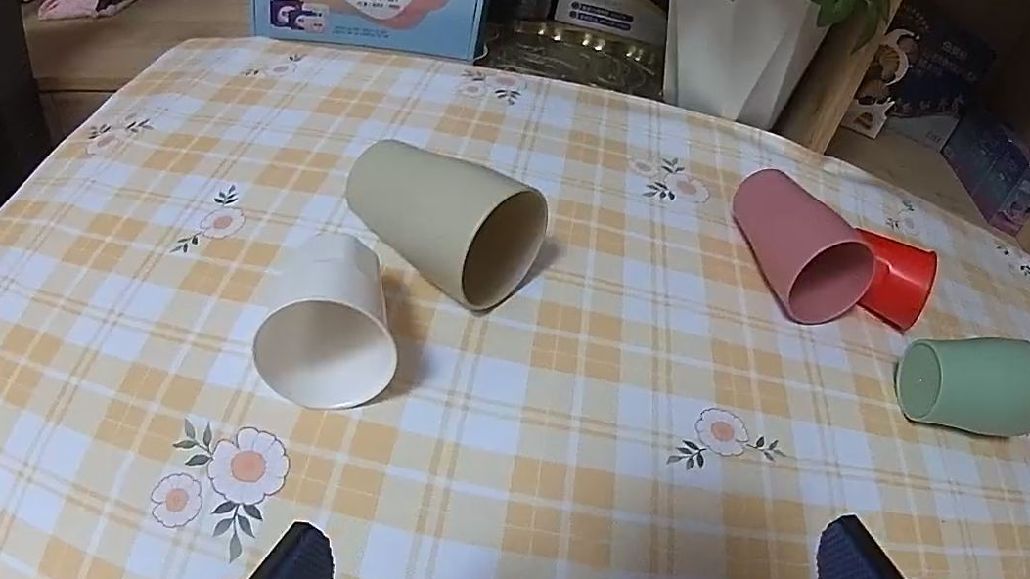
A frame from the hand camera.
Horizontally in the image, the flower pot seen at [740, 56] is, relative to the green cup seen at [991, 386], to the left.
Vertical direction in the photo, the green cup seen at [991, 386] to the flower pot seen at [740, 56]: up.
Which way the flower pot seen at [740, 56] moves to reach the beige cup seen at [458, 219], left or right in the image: left.
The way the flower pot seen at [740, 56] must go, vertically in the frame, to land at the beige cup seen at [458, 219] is down.
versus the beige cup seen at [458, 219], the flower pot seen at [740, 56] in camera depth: farther
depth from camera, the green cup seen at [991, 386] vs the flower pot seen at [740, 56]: closer
